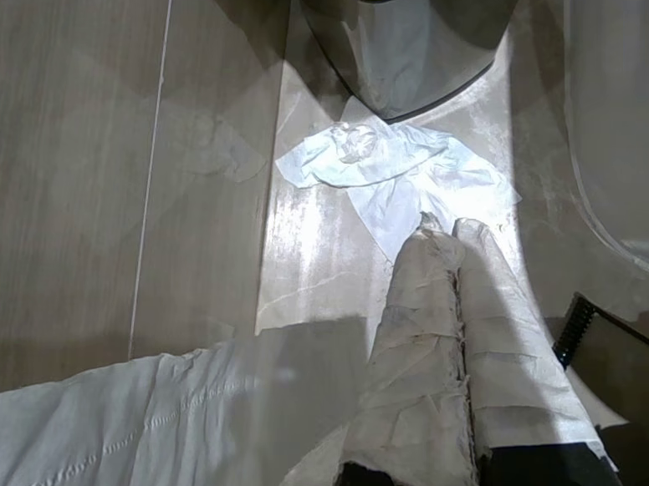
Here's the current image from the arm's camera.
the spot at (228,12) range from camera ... 48.7 centimetres
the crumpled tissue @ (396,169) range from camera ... 63.1 centimetres
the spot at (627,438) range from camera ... 56.8 centimetres
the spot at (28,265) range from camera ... 27.8 centimetres
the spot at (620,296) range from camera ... 59.7 centimetres
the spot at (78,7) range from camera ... 29.3 centimetres
